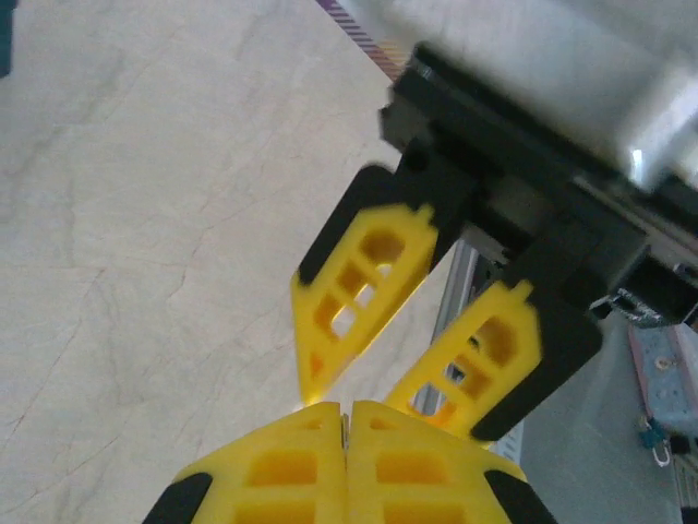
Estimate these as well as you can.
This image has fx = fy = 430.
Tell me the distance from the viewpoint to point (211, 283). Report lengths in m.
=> Approximately 0.329 m.
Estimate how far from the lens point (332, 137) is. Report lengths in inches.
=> Approximately 19.1 in.
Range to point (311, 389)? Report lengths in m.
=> Approximately 0.118 m.
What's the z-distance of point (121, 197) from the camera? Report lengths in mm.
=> Approximately 312 mm.
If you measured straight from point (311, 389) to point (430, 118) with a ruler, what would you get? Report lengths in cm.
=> Approximately 7.8 cm.
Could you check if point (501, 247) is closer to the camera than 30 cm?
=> Yep.
